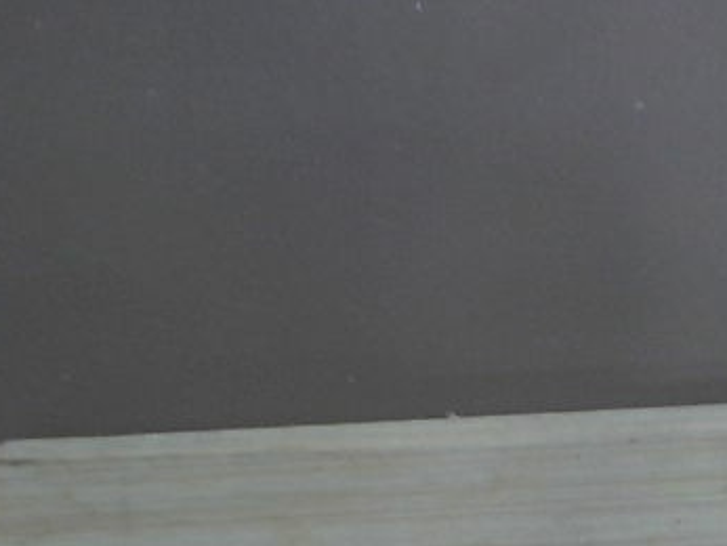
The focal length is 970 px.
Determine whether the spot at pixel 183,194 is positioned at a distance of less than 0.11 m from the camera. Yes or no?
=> No.
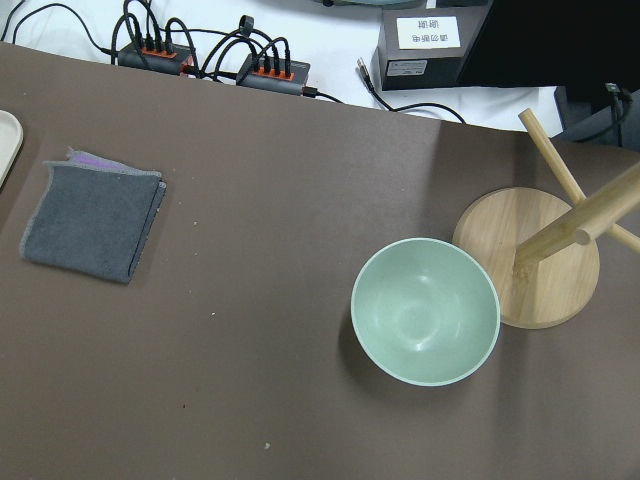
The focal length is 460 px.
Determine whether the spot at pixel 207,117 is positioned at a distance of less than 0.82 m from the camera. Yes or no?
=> Yes.
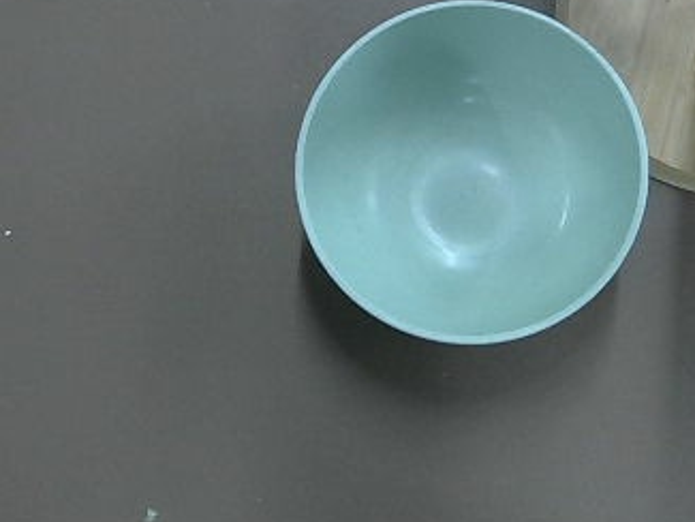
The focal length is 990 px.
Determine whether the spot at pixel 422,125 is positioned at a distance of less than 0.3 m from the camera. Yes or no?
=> No.
